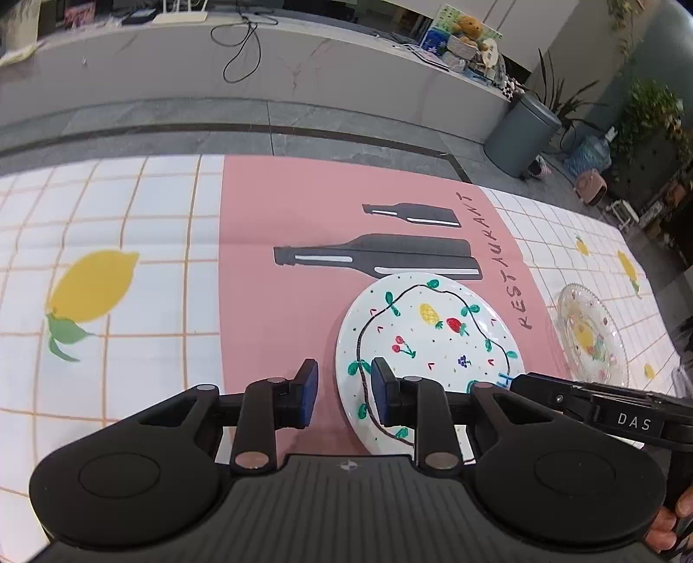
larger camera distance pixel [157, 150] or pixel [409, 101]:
Pixel [409, 101]
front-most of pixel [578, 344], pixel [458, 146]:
Pixel [578, 344]
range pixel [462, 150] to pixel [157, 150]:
122 cm
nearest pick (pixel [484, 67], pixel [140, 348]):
Pixel [140, 348]
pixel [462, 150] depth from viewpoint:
130 cm
